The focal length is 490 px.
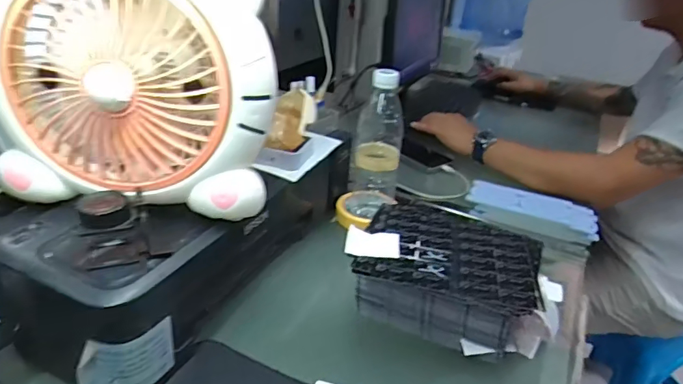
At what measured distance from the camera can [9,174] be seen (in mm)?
457

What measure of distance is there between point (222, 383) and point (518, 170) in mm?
918

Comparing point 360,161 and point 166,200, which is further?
point 360,161

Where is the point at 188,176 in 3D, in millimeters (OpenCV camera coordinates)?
(-141, -14, 455)

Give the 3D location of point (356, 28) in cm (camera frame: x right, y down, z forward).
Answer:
(5.1, -57.2, 173.5)

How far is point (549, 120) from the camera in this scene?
128.2cm

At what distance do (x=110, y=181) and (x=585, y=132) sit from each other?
106.9 centimetres

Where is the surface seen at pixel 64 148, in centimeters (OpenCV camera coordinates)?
(-25.1, -3.9, 44.7)

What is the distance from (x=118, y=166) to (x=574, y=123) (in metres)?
1.08

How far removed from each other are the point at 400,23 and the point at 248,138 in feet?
2.71

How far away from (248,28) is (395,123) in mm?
310

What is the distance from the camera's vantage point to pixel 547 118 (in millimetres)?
1284

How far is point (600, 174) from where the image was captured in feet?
3.10

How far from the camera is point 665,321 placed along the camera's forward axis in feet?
3.47

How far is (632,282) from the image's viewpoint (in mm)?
1024

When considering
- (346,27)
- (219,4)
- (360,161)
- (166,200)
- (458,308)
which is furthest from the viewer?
(346,27)

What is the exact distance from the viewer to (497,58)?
1827mm

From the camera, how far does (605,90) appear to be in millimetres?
1369

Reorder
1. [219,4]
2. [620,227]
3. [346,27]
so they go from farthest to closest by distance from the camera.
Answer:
[346,27]
[620,227]
[219,4]

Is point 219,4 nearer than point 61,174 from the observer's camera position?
Yes

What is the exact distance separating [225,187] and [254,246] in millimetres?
116

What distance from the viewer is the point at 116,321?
0.40m

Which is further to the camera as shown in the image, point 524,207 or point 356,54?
point 356,54
